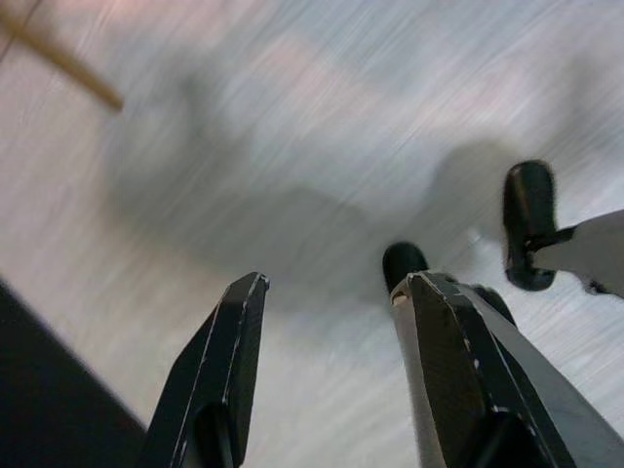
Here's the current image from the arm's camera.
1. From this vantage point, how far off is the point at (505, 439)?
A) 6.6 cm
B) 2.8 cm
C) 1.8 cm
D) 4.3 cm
A) 6.6 cm
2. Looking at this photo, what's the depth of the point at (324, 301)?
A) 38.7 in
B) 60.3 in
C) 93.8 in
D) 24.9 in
D) 24.9 in
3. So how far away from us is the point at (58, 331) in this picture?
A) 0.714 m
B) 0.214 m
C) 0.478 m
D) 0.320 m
A) 0.714 m
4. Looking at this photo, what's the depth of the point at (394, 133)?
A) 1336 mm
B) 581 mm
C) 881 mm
B) 581 mm
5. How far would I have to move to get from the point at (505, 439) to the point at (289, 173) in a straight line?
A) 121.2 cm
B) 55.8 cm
B) 55.8 cm
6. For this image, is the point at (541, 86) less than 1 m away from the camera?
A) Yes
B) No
A) Yes
